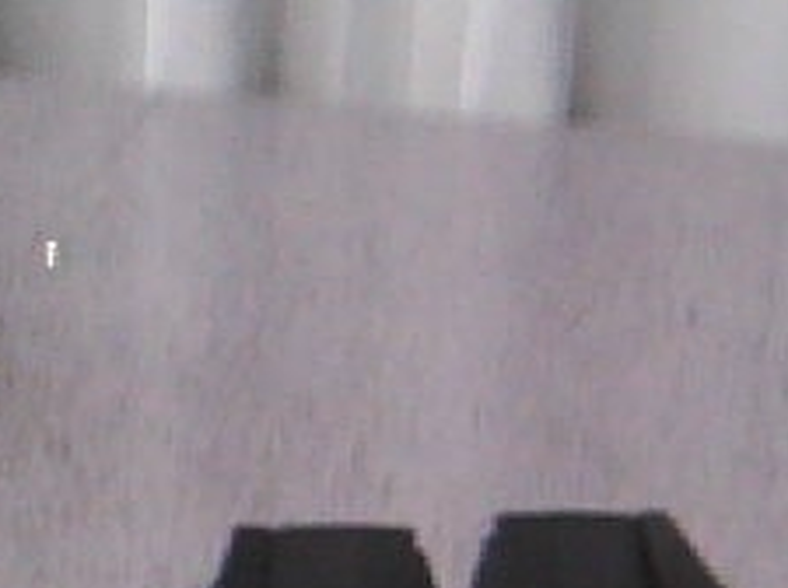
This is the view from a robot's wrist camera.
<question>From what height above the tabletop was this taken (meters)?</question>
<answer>0.187m.</answer>
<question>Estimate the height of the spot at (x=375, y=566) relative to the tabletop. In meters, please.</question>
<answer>0.135m.</answer>
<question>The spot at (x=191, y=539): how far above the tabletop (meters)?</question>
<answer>0.000m.</answer>
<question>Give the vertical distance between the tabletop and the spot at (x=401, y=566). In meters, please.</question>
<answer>0.135m.</answer>
